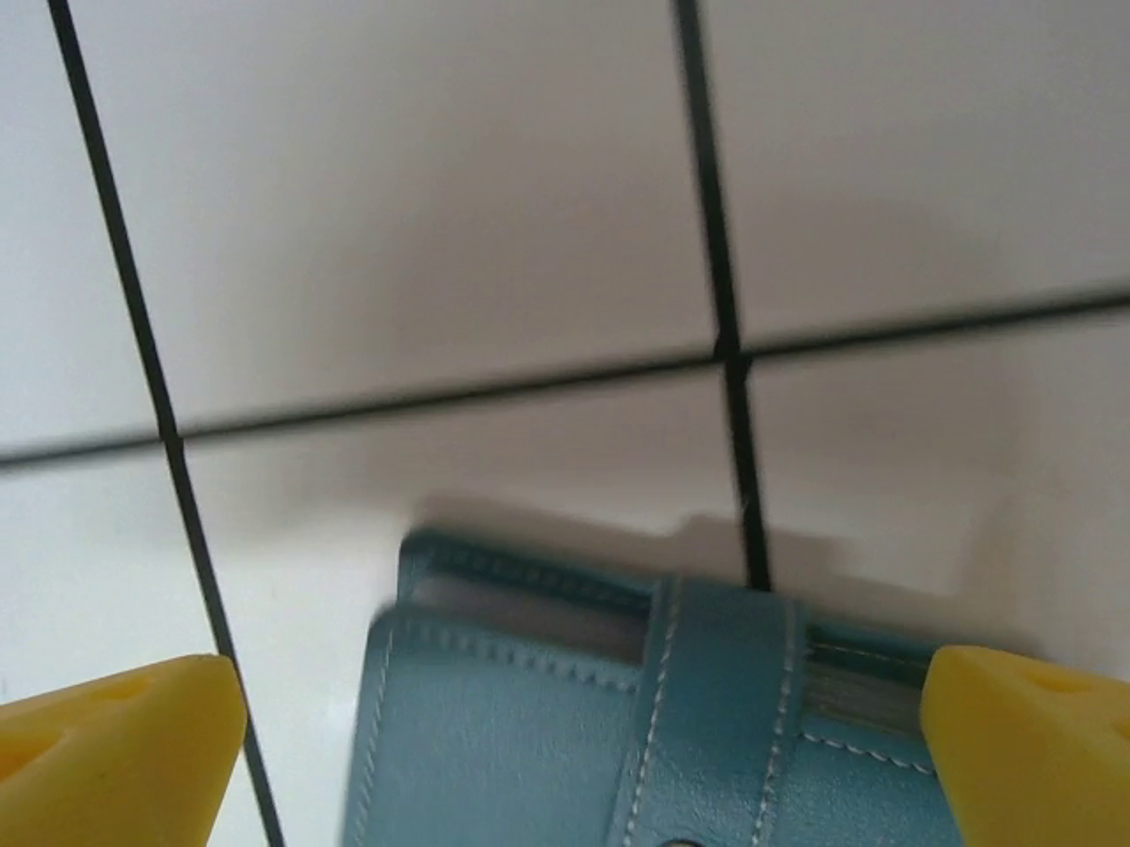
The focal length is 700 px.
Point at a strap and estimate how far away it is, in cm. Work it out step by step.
Position in the image: (715, 715)
Edges: (635, 709), (793, 740)
Size in the image = √((793 − 635)² + (740 − 709)²) = 161 px
Real size ≈ 2.2 cm
Depth = focal length × real size ÷ size in the image = 700 × 2.2 ÷ 161 = 9.6 cm
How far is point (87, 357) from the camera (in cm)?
12.6
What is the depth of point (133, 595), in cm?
13.4
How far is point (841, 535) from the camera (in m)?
0.11
